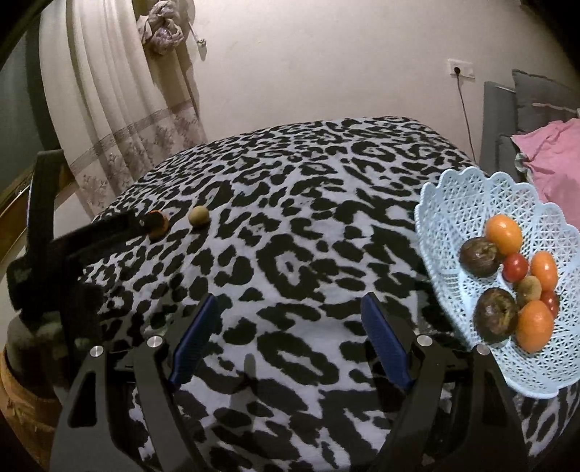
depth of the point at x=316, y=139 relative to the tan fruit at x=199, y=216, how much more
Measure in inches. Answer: 5.5 in.
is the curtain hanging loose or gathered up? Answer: the curtain is gathered up, with a bunched knot near the top.
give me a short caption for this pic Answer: gripper over a leopard-print bed
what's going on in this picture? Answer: a black two-fingered gripper is held over a leopard-print bed with a couple of small round items on it and a pale blue basket of fruit-like things on the right, while another dark robotic-looking device shows at the left.
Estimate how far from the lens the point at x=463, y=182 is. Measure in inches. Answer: 6.4 in from the camera.
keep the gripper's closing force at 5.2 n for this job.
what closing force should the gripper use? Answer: the gripper should close with 5.2 n of force.
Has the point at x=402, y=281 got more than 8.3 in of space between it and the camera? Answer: nope
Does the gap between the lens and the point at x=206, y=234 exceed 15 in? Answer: nope
